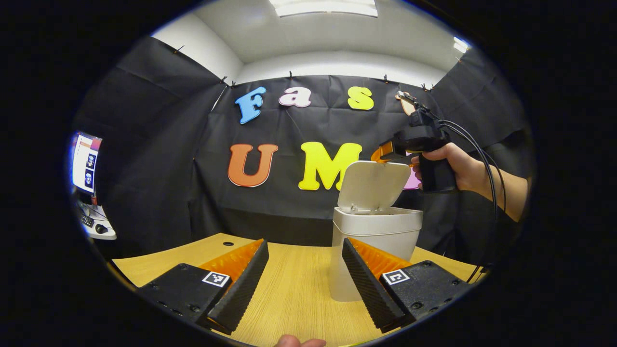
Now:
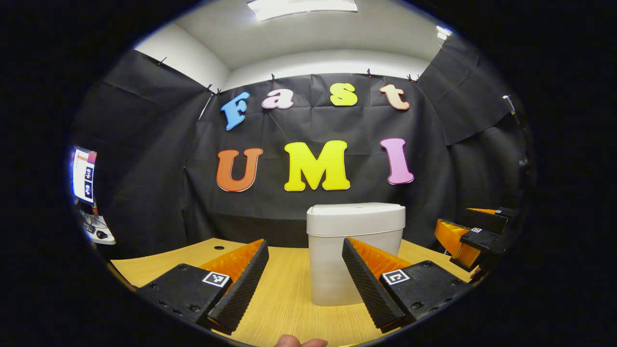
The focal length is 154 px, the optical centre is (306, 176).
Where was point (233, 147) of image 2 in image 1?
[246, 142]
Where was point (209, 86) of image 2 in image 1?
[224, 78]
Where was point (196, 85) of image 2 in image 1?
[211, 76]
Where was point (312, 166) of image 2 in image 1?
[327, 166]
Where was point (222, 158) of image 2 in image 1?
[235, 152]
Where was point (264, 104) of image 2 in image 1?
[281, 100]
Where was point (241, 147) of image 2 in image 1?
[256, 142]
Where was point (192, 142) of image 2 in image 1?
[203, 134]
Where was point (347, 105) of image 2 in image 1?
[364, 109]
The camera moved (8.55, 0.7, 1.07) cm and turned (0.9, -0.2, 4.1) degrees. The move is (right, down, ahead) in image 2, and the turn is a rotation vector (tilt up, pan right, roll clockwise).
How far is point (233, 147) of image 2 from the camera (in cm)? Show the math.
Same point in image 1: (246, 142)
Lens distortion: too large to triangulate
Depth ≈ 92.5 cm
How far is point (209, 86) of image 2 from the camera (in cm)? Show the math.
Same point in image 1: (224, 78)
Lens distortion: too large to triangulate
Depth ≈ 93.6 cm
